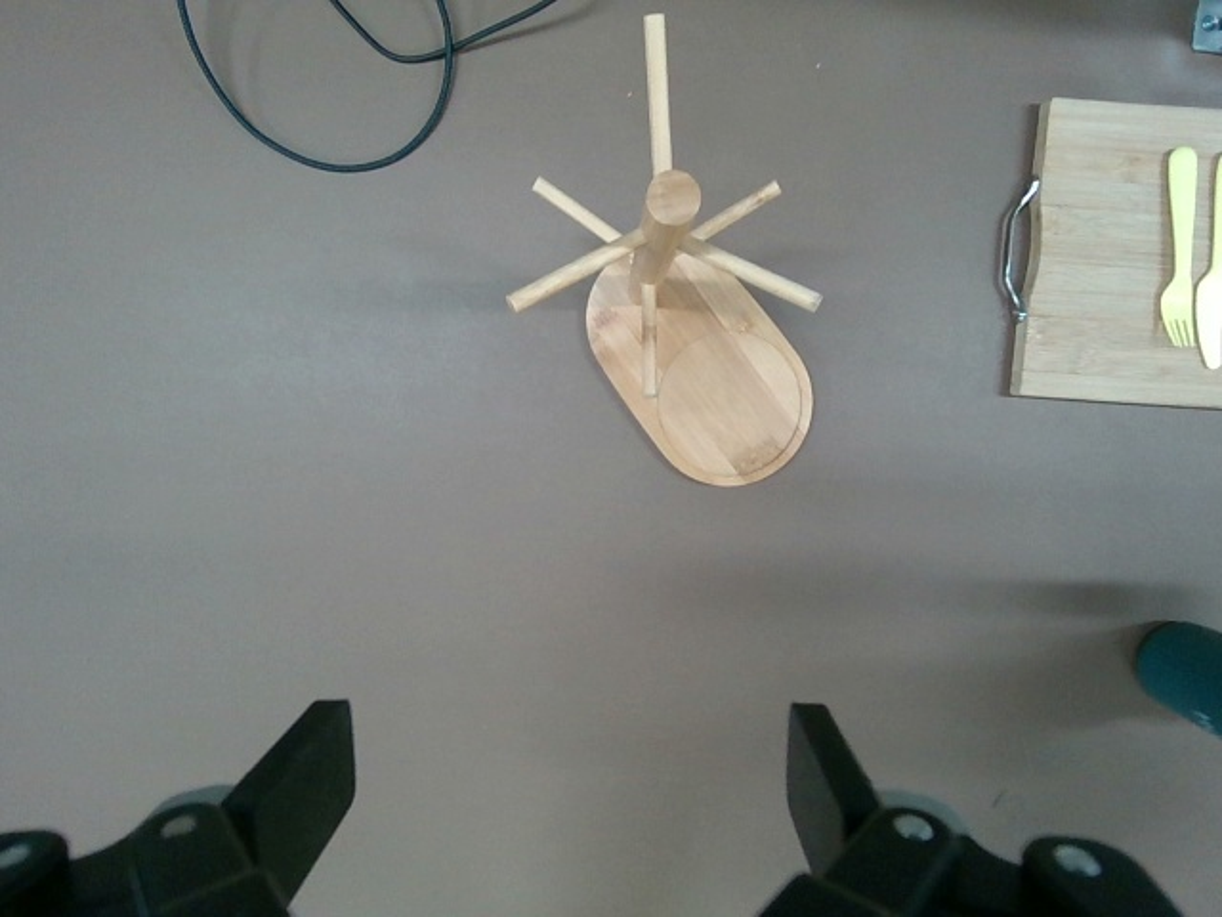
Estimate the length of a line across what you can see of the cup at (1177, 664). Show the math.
True size: about 7.9 cm
Edges: (1177, 621), (1177, 713)
Size in pixels = 713 - 621 = 92 px
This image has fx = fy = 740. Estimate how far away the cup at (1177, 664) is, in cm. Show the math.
Distance from the camera = focal length * true size / size in pixels = 740 * 7.9 / 92 = 63.5 cm
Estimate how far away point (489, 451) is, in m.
0.62
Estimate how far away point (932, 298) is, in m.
0.62
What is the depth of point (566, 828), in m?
0.65
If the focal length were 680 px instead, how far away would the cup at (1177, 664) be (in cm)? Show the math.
Distance from the camera = focal length * true size / size in pixels = 680 * 7.9 / 92 = 58.4 cm
